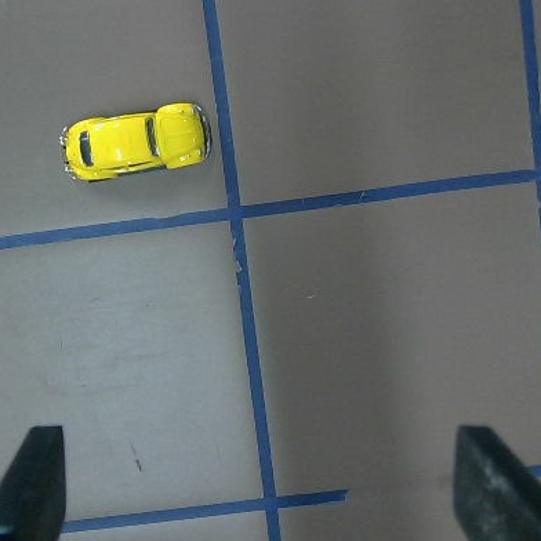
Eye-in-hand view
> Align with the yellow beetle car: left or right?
Left.
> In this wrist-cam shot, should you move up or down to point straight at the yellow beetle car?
Up.
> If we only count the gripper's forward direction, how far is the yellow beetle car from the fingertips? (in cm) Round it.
31 centimetres.
